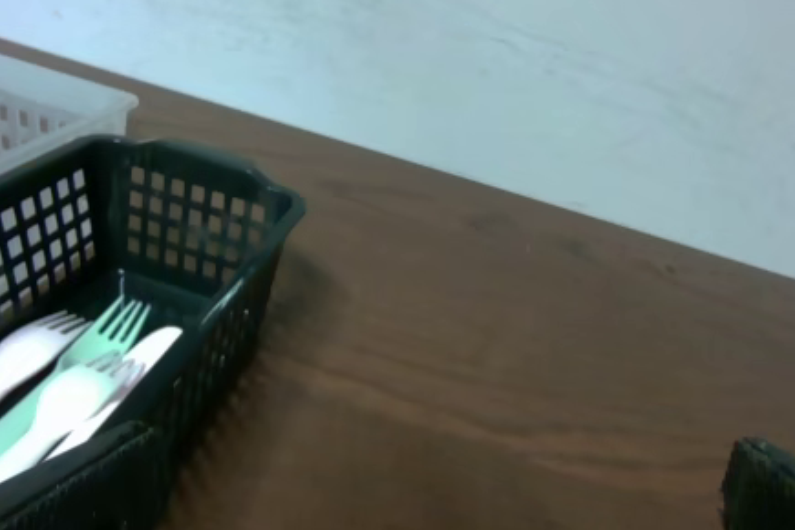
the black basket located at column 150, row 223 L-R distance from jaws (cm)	left by 17.0
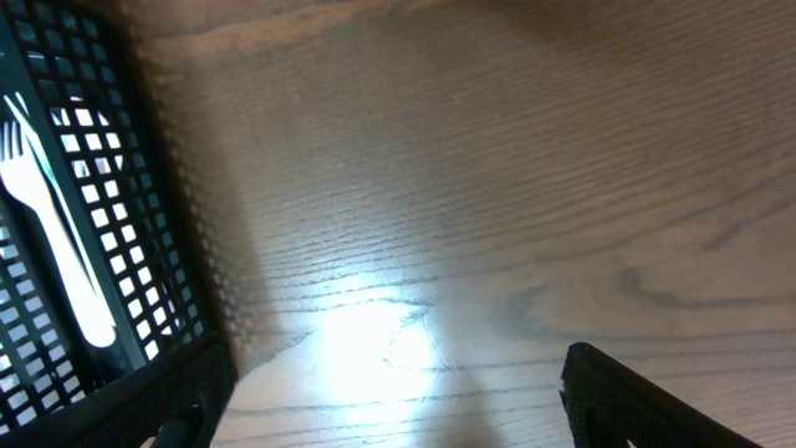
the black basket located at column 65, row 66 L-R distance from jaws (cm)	left by 15.9
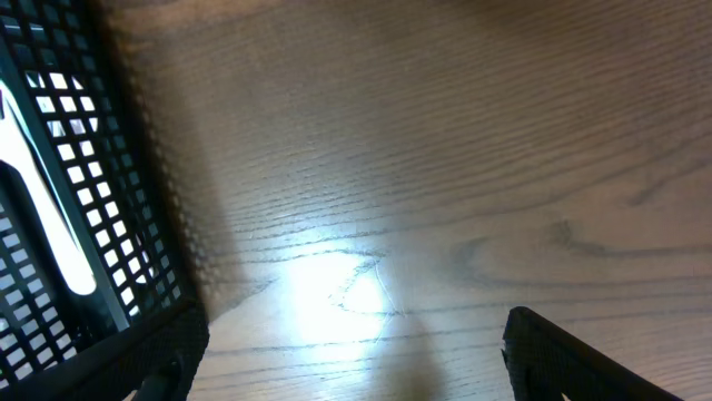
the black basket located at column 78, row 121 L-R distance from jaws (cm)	left by 15.1
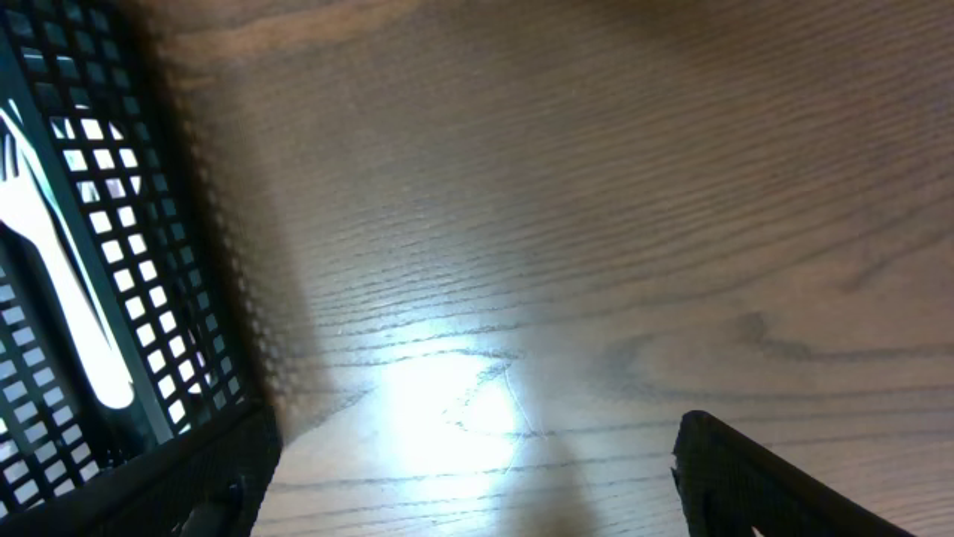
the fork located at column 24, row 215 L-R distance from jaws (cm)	left by 23.8
